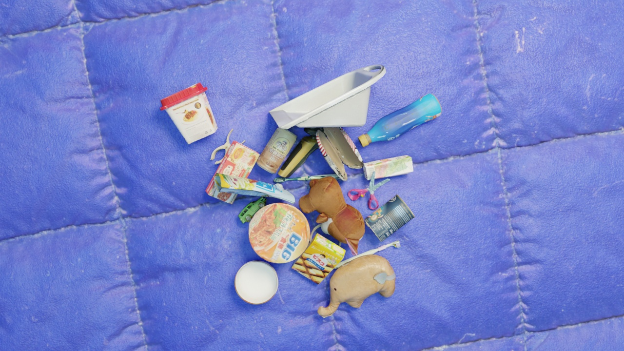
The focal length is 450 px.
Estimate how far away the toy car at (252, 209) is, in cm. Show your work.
Opposite edges: (264, 196), (240, 221)
Real size: about 8.9 cm
Size in the image = sqrt((264 - 240)^2 + (221 - 196)^2) = 35 px
Depth = focal length * real size / size in the image = 450 * 8.9 / 35 = 114.4 cm
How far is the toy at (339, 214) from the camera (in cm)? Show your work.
Opposite edges: (309, 184), (364, 231)
Real size: about 18.5 cm
Size in the image = sqrt((364 - 309)^2 + (231 - 184)^2) = 72 px
Depth = focal length * real size / size in the image = 450 * 18.5 / 72 = 115.6 cm
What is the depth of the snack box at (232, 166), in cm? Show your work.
Opposite edges: (247, 146), (218, 199)
Real size: about 15.6 cm
Size in the image = sqrt((247 - 218)^2 + (199 - 146)^2) = 60 px
Depth = focal length * real size / size in the image = 450 * 15.6 / 60 = 117.0 cm
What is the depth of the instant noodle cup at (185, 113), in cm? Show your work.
Opposite edges: (180, 91), (201, 138)
Real size: about 13.0 cm
Size in the image = sqrt((201 - 180)^2 + (138 - 91)^2) = 51 px
Depth = focal length * real size / size in the image = 450 * 13.0 / 51 = 114.7 cm
